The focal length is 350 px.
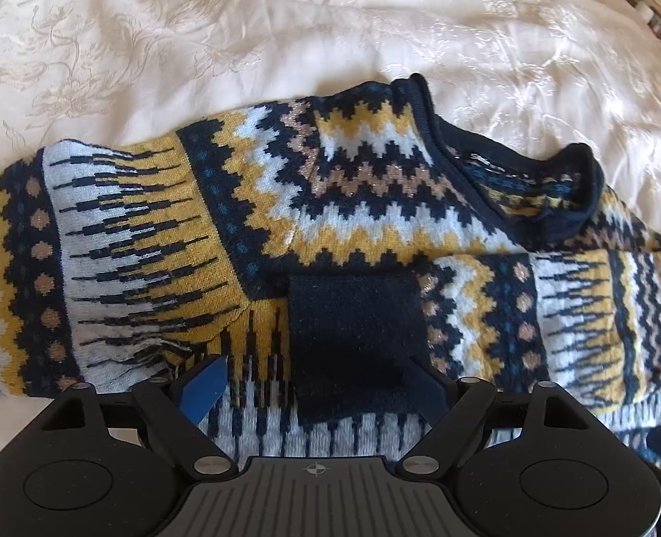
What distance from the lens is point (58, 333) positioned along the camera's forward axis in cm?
12.9

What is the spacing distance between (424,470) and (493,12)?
448 mm

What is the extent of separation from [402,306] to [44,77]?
1.057 feet

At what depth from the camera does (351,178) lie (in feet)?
0.620

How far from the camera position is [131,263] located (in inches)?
5.80

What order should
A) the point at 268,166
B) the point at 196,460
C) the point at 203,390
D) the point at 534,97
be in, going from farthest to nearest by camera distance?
the point at 534,97 → the point at 268,166 → the point at 203,390 → the point at 196,460

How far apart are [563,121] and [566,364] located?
0.225 metres

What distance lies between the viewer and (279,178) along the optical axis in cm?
18.3

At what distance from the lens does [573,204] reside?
22.1cm

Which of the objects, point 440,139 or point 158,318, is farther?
point 440,139

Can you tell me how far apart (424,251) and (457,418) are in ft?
0.391

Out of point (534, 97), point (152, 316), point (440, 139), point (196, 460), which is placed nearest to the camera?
point (196, 460)

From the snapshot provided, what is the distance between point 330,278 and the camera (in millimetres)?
171

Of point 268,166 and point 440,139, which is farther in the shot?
point 440,139

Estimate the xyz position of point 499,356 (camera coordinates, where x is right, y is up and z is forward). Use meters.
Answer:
(0.092, -0.046, 0.171)

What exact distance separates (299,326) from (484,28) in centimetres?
33.8

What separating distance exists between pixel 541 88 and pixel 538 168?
0.109 m

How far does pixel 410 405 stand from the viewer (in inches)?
6.12

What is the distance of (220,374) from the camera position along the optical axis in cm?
12.4

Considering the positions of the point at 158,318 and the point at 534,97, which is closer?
the point at 158,318

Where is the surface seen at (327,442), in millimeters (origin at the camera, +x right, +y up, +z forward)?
(-1, -79, 148)

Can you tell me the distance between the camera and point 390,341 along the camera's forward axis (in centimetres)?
16.2

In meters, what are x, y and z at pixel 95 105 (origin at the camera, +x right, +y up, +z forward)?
(-0.159, 0.113, 0.183)
